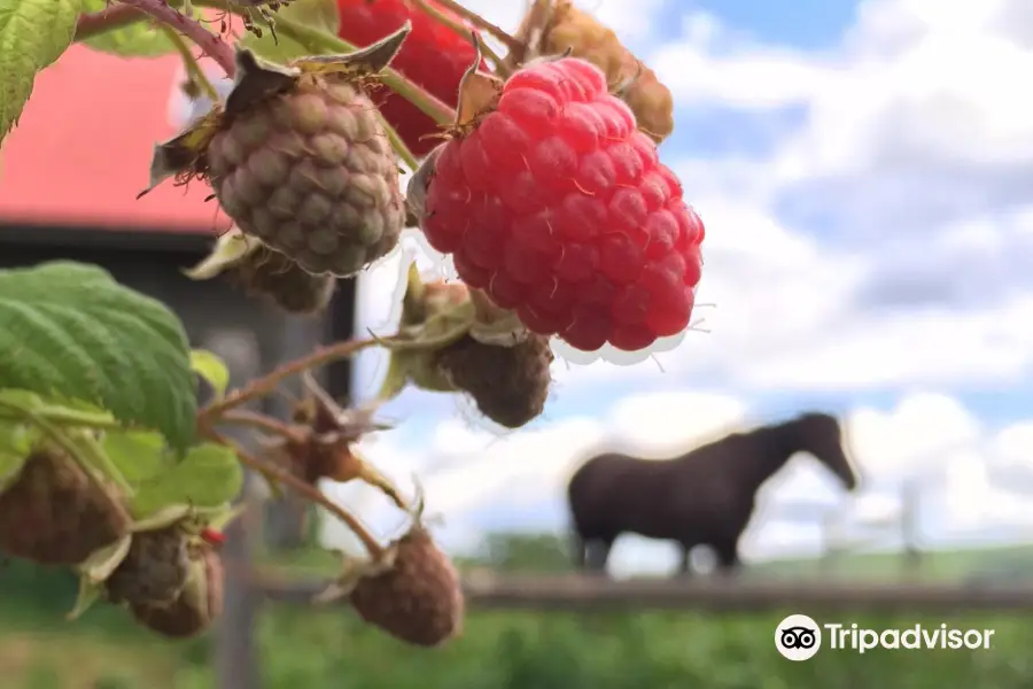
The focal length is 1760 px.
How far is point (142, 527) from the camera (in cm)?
18.5
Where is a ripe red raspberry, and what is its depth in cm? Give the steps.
Pixel: (568, 214)
Edge pixels: (488, 113), (667, 333)
Apparent size = √((667 - 488)² + (333 - 113)²) = 284 px
True size ≈ 2.2 cm
Depth = focal length × true size / apparent size = 1760 × 2.2 / 284 = 13.6 cm
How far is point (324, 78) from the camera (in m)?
0.135
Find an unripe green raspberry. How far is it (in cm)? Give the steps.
Pixel: (312, 175)
Edge pixels: (250, 108), (383, 255)
Apparent size = √((383 - 250)² + (255 - 108)²) = 198 px
True size ≈ 1.5 cm
Depth = focal length × true size / apparent size = 1760 × 1.5 / 198 = 13.3 cm
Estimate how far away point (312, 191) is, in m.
0.129
